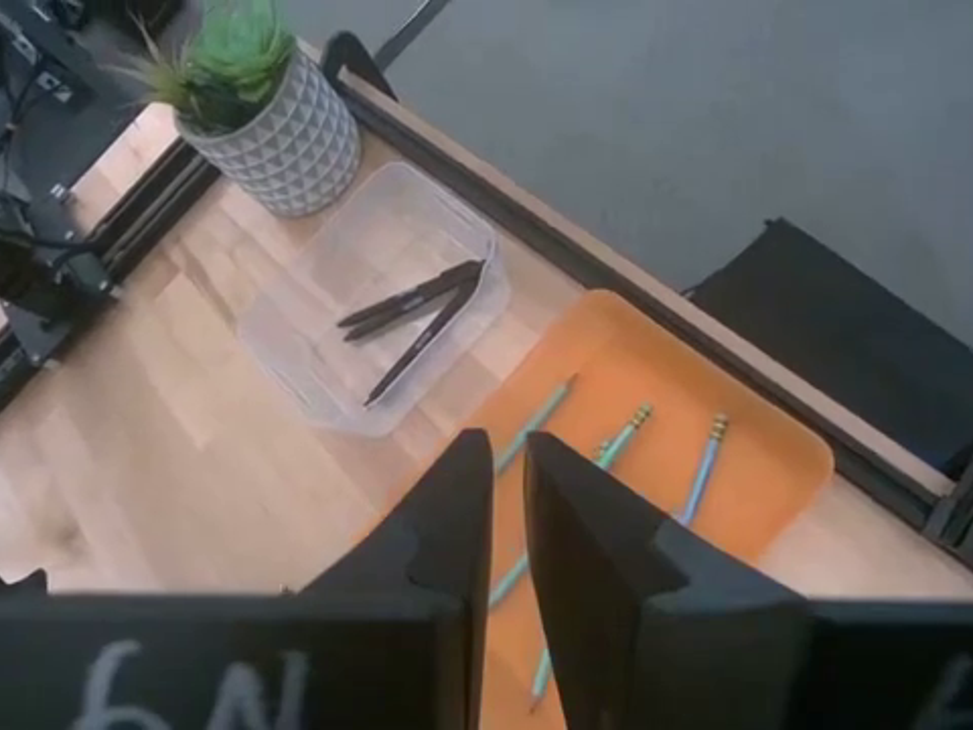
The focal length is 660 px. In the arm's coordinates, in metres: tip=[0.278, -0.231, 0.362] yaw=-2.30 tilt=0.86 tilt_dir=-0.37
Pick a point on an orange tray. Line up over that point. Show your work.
Orange tray: pixel (777, 477)
Where the gripper would land: (676, 614)
Gap right in the picture ≈ 0.072 m
Gap up in the picture ≈ 0.079 m
Picture right, in the arm's axes = (cos(yaw), sin(yaw)) = (cos(-2.30), sin(-2.30)) = (-0.666, -0.746)
Picture up, in the arm's axes = (-sin(yaw), cos(yaw)) = (0.746, -0.666)
Move = gap right · picture right + gap up · picture up = 0.072 · (-0.666, -0.746) + 0.079 · (0.746, -0.666) = (0.011, -0.106) m
Goal = tip + move = (0.278, -0.231) + (0.011, -0.106) = (0.289, -0.337) m
Length of the move = √(0.011² + (-0.106)²) = 0.107 m
Lined up before moving (within 0.02 m)? 0.107 ≥ 0.02, so no
